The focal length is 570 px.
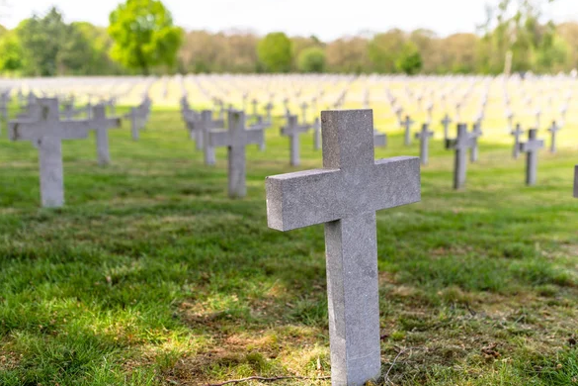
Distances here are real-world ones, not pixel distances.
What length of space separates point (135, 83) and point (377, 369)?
45.5 meters

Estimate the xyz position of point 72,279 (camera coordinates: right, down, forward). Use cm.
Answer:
(-129, 51, 335)

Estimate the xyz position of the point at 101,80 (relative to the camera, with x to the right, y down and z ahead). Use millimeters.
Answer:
(-16092, -9613, 48382)

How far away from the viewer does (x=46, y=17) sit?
2921 inches

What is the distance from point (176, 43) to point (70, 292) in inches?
2311

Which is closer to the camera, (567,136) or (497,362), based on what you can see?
(497,362)

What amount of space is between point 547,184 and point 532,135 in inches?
36.4

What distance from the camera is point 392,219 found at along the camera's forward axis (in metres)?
5.79

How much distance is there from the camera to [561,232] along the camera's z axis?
18.0ft

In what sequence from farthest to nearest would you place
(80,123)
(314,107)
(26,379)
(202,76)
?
1. (202,76)
2. (314,107)
3. (80,123)
4. (26,379)

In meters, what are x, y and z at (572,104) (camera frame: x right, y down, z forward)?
(12.76, -3.98, 25.49)

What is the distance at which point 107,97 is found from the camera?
34.8 meters

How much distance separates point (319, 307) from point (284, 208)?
1.38 meters

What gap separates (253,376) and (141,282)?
123cm

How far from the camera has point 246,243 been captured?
442 centimetres

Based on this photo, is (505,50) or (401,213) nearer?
(401,213)

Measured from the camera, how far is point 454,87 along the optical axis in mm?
33720

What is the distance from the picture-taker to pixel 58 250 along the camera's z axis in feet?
12.8

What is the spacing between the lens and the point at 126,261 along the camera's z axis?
3750 mm

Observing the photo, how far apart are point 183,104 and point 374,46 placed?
185 ft

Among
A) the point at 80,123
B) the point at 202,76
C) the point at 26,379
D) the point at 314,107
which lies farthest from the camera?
the point at 202,76

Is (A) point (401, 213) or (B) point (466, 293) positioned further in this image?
(A) point (401, 213)

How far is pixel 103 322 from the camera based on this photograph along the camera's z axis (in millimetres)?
2839
